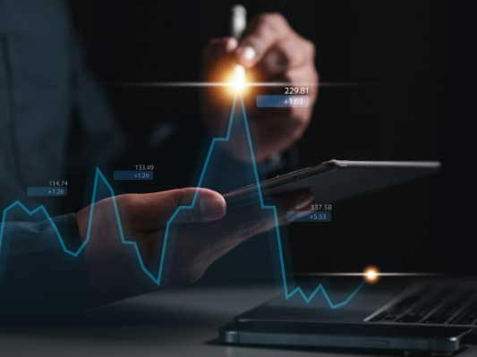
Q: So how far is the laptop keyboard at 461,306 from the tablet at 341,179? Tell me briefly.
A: Close to 0.128 m.
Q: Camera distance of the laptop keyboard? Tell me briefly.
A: 0.811 m or so.
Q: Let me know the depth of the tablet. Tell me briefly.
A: Around 0.782 m.
